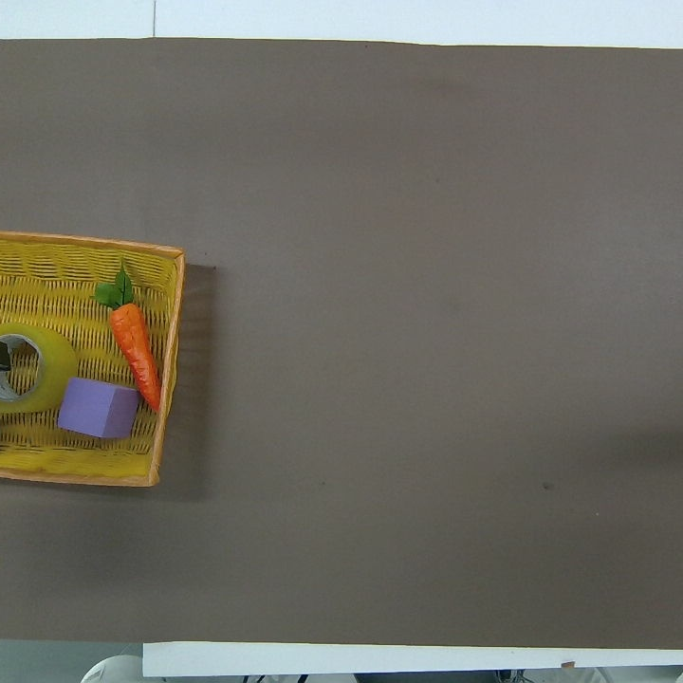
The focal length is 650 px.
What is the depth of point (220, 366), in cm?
84.9
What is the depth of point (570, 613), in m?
0.82
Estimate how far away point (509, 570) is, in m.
0.83
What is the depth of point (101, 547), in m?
0.82
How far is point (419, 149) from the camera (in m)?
0.88
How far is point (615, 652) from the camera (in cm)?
81.7
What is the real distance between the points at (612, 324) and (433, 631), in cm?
45.4
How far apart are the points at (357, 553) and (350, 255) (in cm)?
38.7
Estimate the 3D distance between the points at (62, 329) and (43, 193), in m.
0.19
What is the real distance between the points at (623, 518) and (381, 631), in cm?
34.0
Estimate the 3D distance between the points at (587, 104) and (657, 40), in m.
0.14
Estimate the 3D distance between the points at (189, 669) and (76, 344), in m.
0.44
